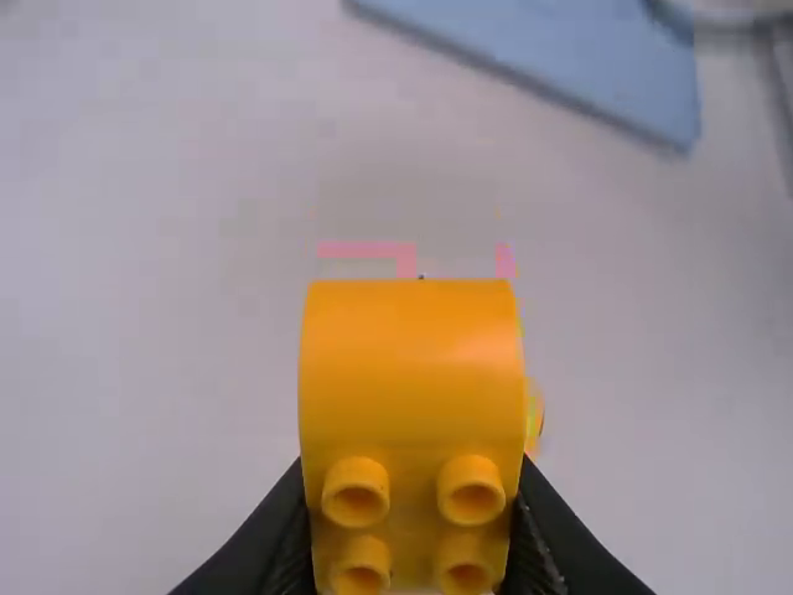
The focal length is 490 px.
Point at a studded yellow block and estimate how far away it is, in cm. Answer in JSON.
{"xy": [414, 384], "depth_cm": 6.7}
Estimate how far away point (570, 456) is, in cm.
27.1
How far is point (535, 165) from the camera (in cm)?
39.9
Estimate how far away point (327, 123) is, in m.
0.360
